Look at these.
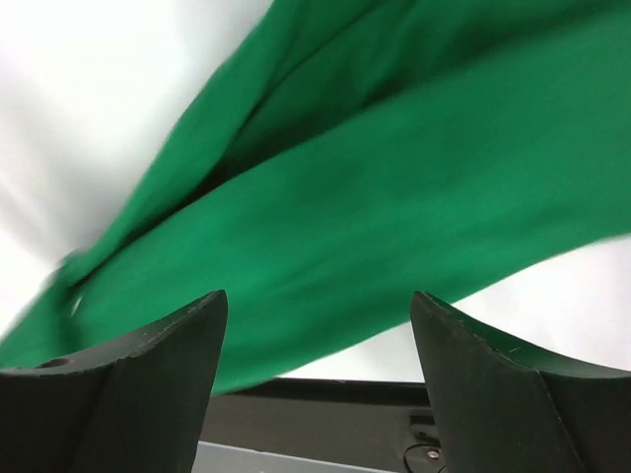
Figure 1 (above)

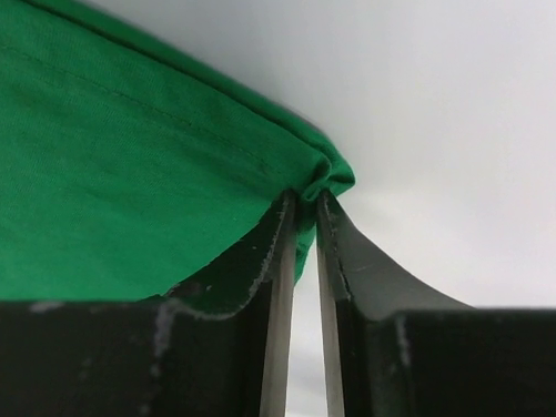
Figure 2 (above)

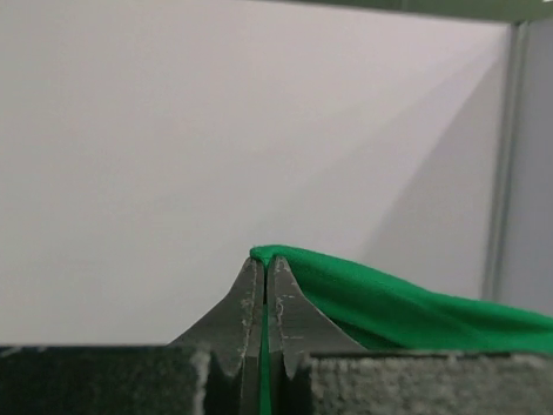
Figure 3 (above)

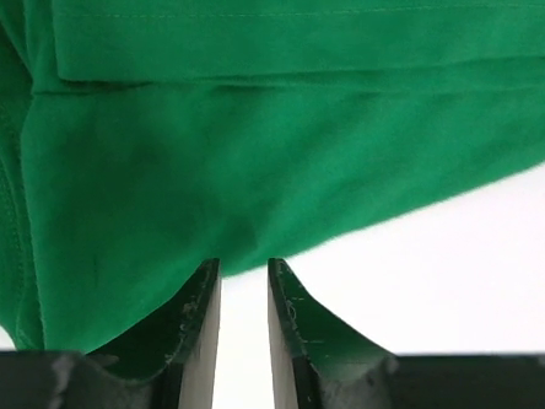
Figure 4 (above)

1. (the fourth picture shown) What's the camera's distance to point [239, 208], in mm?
158
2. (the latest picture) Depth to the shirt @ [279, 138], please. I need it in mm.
149
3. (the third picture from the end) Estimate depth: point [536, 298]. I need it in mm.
192
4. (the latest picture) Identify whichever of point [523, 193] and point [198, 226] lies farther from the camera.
point [523, 193]
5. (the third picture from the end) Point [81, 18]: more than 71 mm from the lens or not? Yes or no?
yes
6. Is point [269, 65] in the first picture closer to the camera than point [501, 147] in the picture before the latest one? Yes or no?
yes
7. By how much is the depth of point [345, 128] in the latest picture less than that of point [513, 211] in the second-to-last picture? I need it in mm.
911
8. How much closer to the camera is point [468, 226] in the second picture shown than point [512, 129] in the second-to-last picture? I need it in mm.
878
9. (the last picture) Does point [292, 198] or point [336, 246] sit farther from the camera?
point [336, 246]
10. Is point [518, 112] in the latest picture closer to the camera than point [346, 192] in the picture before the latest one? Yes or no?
yes
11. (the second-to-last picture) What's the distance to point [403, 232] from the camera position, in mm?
1007
